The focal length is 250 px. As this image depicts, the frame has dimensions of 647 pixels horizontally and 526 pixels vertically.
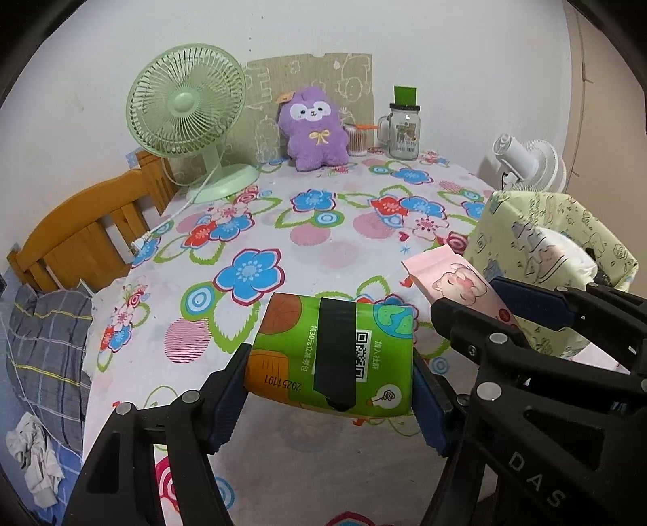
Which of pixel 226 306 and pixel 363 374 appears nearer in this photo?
pixel 363 374

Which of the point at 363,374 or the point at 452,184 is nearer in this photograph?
the point at 363,374

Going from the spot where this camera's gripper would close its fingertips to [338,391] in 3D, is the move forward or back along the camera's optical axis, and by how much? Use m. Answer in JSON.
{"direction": "back", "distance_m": 0.036}

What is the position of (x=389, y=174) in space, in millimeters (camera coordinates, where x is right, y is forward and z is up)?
(128, 459, 220)

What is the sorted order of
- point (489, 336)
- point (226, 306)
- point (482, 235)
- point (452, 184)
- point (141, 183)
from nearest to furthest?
point (489, 336)
point (482, 235)
point (226, 306)
point (452, 184)
point (141, 183)

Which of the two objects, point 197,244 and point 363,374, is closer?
point 363,374

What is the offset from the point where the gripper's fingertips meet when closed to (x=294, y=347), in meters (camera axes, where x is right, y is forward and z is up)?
(-0.014, -0.023, 0.006)

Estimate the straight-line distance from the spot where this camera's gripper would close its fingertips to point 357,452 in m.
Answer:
0.086

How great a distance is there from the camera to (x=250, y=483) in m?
0.127

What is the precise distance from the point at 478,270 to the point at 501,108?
83.2cm

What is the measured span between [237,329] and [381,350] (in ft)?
0.536

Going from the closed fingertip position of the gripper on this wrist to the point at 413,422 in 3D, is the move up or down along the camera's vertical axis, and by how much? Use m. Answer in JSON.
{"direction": "down", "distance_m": 0.067}

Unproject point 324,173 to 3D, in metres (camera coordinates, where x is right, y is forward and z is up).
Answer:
(-0.005, 0.480, 0.225)

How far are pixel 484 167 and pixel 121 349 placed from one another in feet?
3.638

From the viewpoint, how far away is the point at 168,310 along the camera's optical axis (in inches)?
9.67

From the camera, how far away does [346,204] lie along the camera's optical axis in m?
0.374

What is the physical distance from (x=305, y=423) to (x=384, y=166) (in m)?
0.505

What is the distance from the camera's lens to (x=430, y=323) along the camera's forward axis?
8.32 inches

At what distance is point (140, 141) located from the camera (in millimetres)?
289

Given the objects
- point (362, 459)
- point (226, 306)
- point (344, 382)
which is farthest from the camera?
point (226, 306)

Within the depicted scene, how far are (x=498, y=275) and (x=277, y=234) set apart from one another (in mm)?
272

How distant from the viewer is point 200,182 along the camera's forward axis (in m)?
0.474

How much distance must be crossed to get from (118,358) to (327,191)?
15.84 inches

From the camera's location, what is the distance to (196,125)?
30.9 cm

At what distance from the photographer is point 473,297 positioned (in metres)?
0.117

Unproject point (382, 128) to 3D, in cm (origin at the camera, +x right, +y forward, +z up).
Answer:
(13.7, 50.9, 37.5)

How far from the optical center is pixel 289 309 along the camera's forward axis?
0.392 feet
